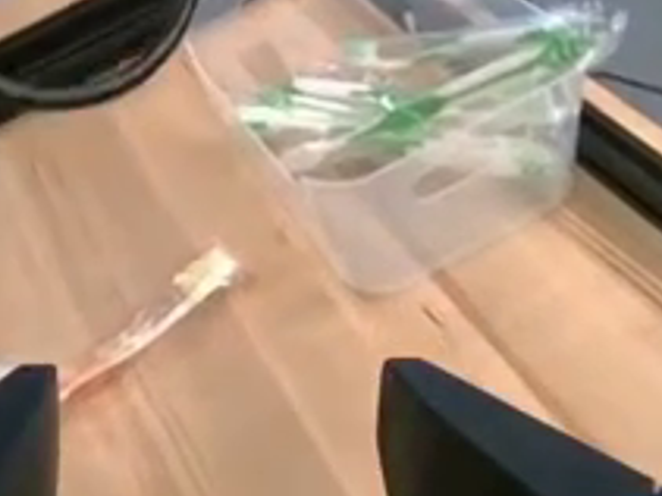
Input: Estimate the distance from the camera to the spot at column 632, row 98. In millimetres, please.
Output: 1824 millimetres.
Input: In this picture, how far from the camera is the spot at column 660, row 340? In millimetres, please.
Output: 449 millimetres.
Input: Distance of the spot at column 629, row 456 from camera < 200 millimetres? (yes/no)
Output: No.
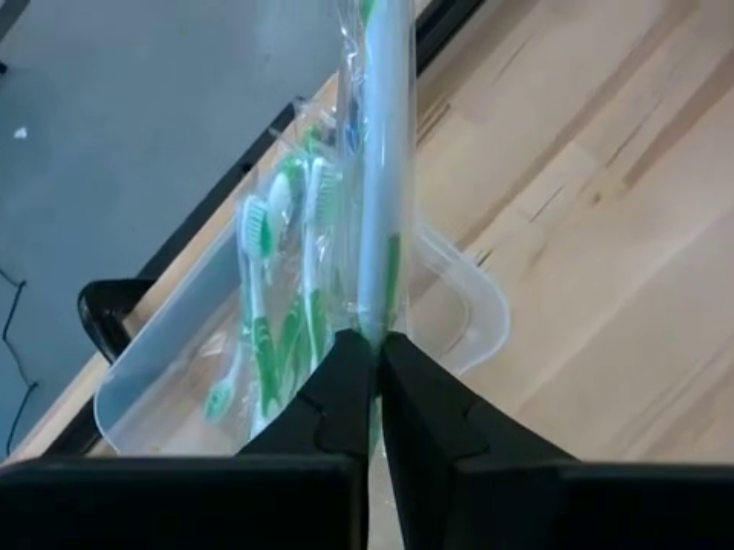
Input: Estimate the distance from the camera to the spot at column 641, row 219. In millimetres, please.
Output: 296 millimetres.
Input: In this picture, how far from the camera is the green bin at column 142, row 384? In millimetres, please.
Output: 317 millimetres.
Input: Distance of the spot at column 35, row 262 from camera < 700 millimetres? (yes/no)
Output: No.
